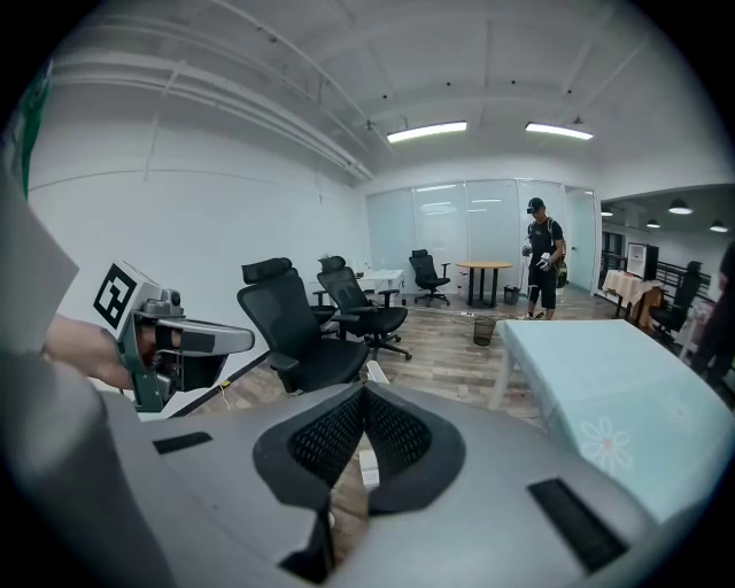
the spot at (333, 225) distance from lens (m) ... 2.96
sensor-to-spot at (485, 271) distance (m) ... 2.97
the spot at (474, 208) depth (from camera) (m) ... 2.87
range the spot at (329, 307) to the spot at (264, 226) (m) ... 1.26
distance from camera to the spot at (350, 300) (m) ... 1.76
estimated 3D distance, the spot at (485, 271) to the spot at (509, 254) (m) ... 0.66
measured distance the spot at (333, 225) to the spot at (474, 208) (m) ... 2.77
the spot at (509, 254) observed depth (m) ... 2.82
